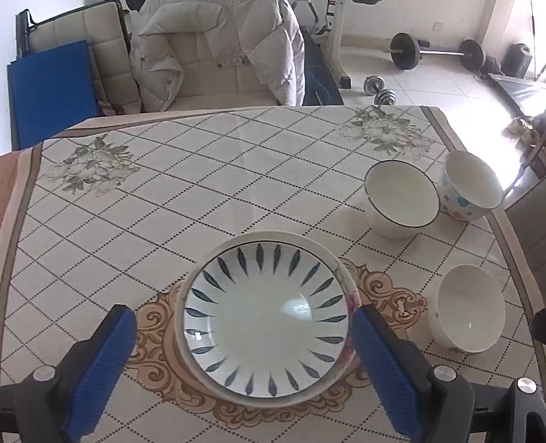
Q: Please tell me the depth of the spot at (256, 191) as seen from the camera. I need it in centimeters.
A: 48.0
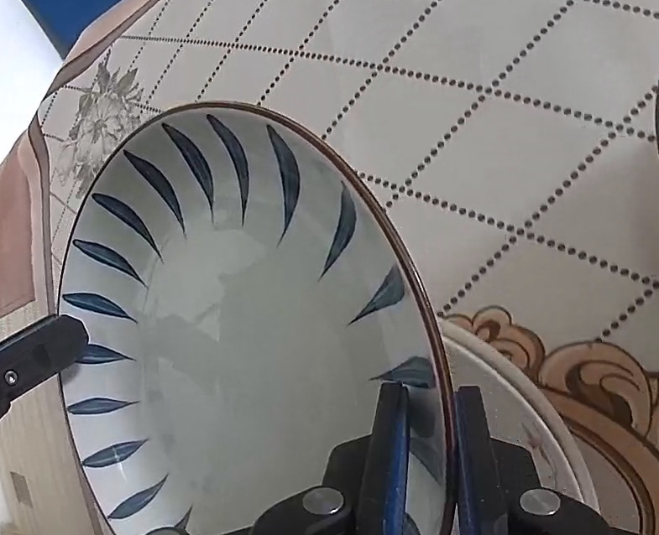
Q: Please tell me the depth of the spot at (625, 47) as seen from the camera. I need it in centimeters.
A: 18.4
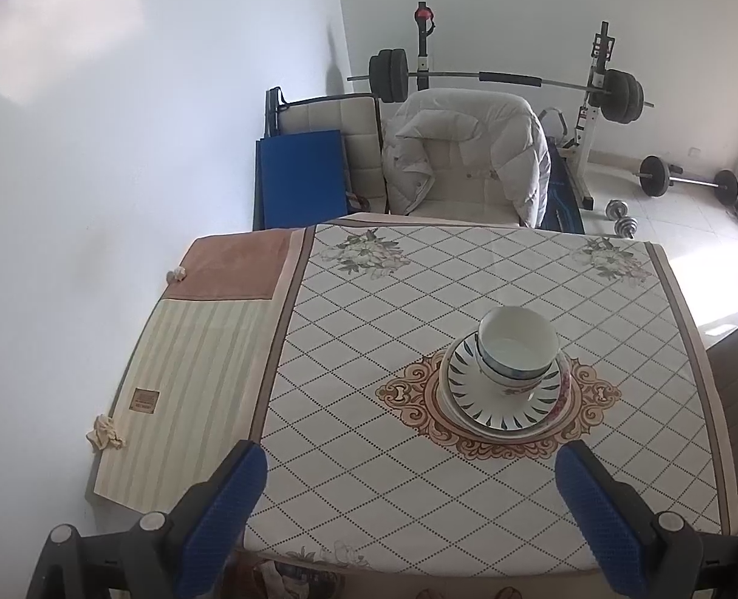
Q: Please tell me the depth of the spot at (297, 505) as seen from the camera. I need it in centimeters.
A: 49.3
